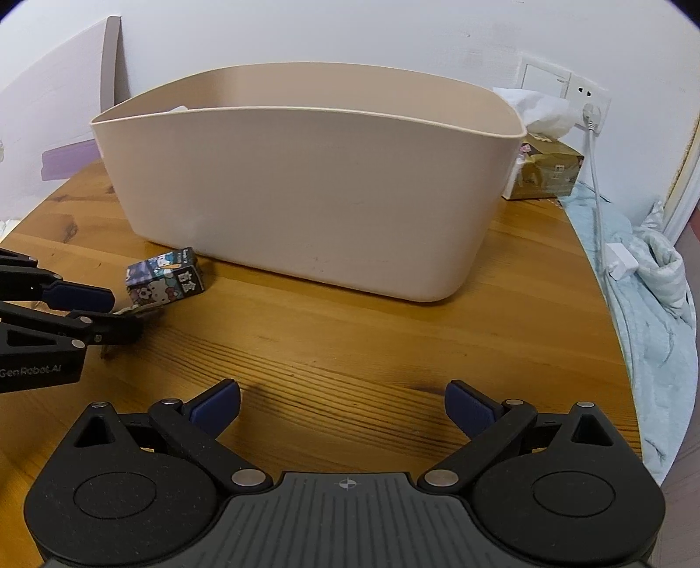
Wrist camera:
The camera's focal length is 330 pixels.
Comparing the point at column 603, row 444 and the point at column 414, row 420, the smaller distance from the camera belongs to the point at column 603, row 444.
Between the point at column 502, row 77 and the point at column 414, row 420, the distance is 519 millimeters.
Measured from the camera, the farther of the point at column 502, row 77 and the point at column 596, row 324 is the point at column 502, row 77.
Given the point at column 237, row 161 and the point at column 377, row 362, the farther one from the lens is the point at column 377, row 362.
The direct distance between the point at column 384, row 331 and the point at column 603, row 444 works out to 140 millimeters.
